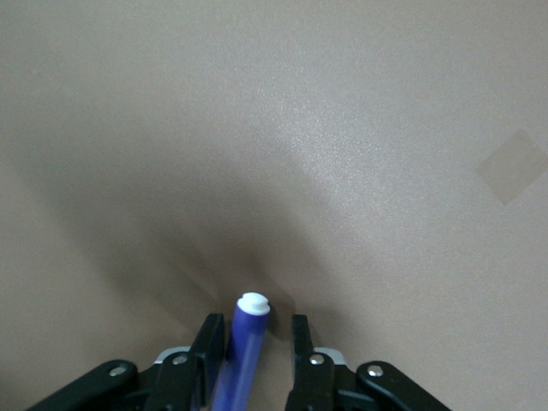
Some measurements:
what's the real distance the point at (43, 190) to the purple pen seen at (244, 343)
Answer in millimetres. ~116 mm
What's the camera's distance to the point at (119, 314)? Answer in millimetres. ~157 mm
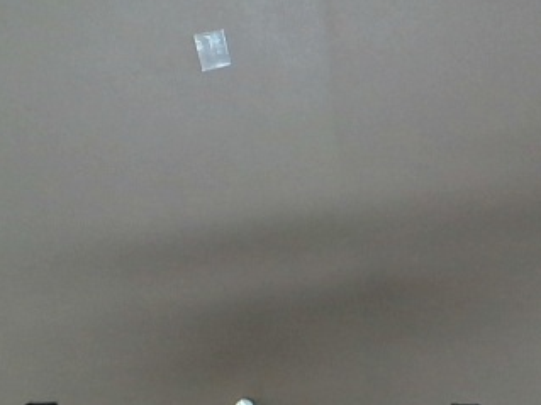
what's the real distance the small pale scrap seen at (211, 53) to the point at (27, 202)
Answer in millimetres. ~194 mm
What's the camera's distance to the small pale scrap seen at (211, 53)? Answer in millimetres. ~526 mm
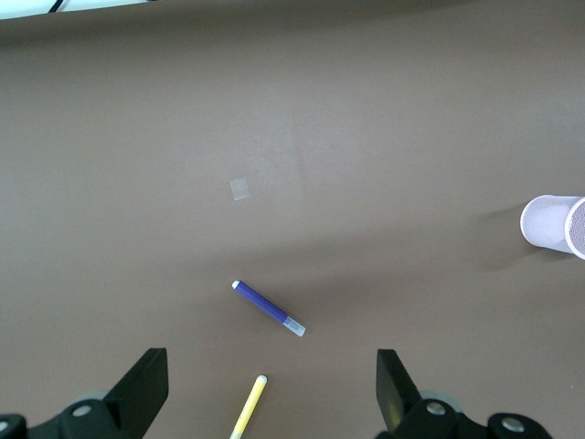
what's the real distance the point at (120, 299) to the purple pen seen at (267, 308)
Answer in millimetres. ~228 mm
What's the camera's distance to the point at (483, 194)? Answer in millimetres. ~540 mm
